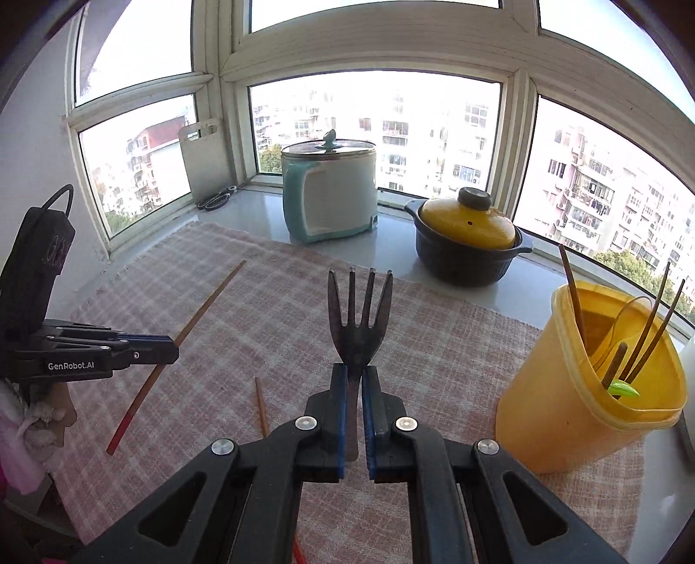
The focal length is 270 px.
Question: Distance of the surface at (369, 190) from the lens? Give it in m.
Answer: 0.419

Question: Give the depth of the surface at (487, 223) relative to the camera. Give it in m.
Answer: 0.310

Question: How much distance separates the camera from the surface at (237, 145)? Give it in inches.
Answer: 24.4

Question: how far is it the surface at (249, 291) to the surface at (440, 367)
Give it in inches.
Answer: 10.3

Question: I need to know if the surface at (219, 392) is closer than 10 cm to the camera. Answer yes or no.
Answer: no

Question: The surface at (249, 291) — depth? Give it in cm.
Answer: 35.1

